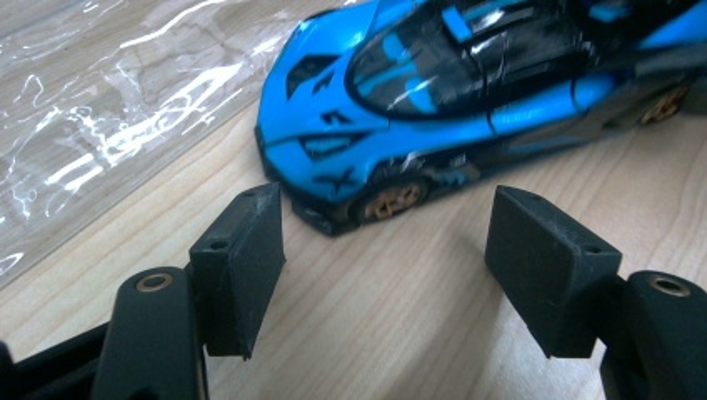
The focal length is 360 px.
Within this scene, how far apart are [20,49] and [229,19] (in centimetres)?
8.5

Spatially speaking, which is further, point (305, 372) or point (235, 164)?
point (235, 164)

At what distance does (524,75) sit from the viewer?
100 millimetres

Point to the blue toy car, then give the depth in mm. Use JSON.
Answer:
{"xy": [466, 100], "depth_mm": 101}

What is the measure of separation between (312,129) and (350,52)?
0.03m

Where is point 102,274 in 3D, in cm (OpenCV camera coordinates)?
(-7.3, 2.2, 10.5)

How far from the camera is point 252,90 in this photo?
0.14m

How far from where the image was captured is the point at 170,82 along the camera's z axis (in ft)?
0.46

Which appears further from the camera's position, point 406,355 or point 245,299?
point 406,355

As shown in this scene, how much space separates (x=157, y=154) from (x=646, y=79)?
0.499ft

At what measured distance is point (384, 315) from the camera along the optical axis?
0.10 metres

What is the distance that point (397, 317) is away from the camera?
0.326 ft

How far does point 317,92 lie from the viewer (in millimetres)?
111

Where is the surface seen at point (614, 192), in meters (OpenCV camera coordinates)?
(0.086, -0.003, 0.118)

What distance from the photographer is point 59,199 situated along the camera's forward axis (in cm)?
11.6

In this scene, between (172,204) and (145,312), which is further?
(172,204)

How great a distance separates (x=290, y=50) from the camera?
118 millimetres
